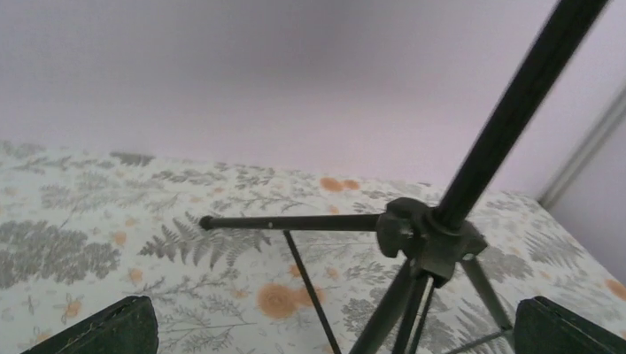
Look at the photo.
Q1. Between the spot at pixel (30, 53) and the spot at pixel (65, 143), how much farther out is the latter in inches?
A1. 3.0

Q2. How far away does the spot at pixel (74, 316) sit from the point where this was shot in inches?
A2. 14.0

Q3. What depth would a depth sensor at the camera report for the spot at pixel (98, 182) in inches?
A3. 19.9

Q4. Identify the one closer to the camera: the spot at pixel (134, 303) or the spot at pixel (307, 258).
A4. spot at pixel (134, 303)

Q5. What is the depth value of the spot at pixel (425, 310) in inches?
A5. 8.5

Q6. Estimate the real-world distance between the spot at pixel (30, 53) and the spot at pixel (425, 310). Answer in inches.
A6. 20.6

